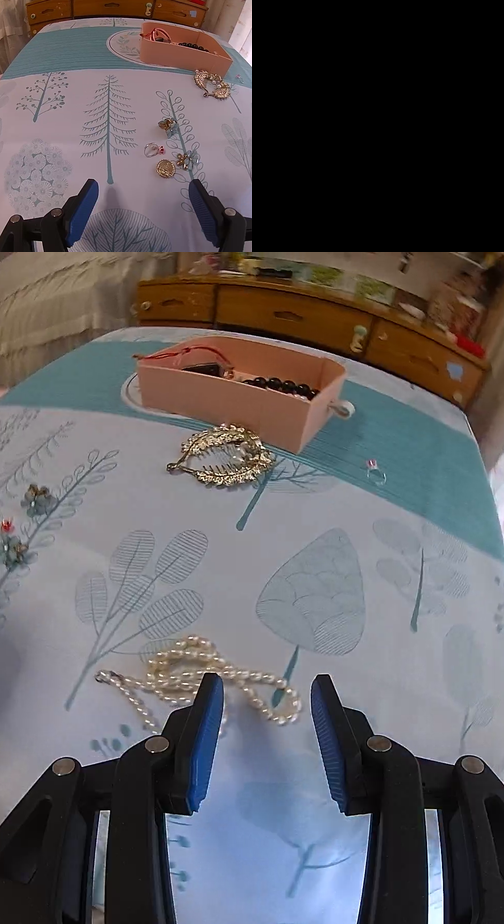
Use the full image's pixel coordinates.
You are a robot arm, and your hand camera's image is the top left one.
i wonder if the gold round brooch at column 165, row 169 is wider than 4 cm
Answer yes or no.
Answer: no
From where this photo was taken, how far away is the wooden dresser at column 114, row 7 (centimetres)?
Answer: That's 66 cm.
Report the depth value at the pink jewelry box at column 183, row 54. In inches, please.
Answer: Estimated at 9 in.
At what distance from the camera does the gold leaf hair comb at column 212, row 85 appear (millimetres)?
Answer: It's 249 mm away.
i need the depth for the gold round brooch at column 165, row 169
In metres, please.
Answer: The gold round brooch at column 165, row 169 sits about 0.15 m away.
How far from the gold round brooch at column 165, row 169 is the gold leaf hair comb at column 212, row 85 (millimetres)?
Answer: ~188 mm
